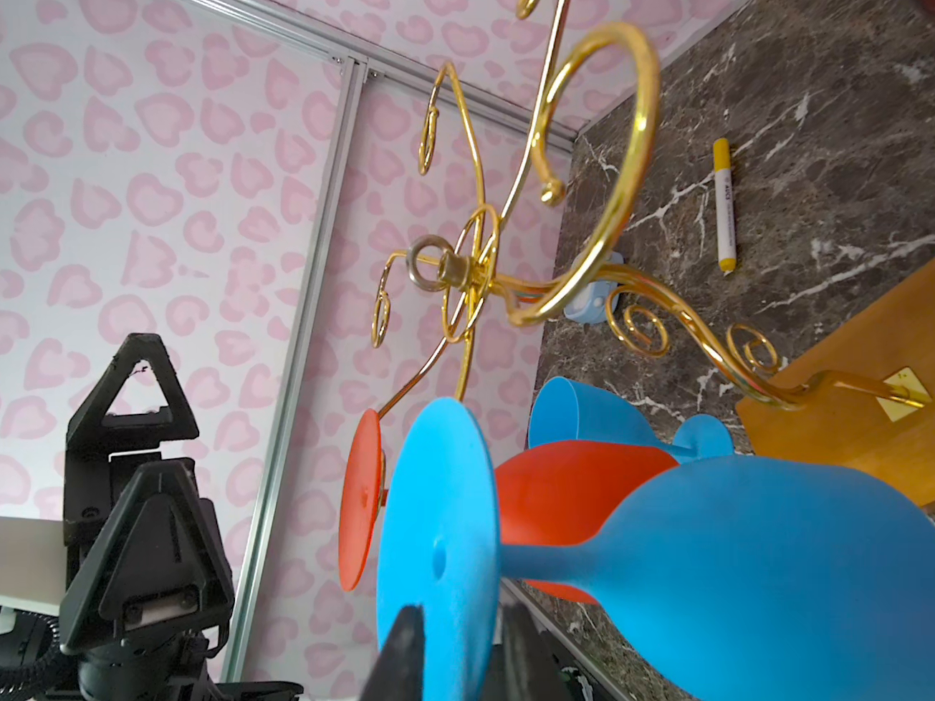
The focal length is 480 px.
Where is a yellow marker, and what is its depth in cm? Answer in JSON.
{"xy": [723, 147], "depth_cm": 49.9}
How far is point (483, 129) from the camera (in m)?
0.862
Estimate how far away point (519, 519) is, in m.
0.231
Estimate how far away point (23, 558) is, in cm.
23.6
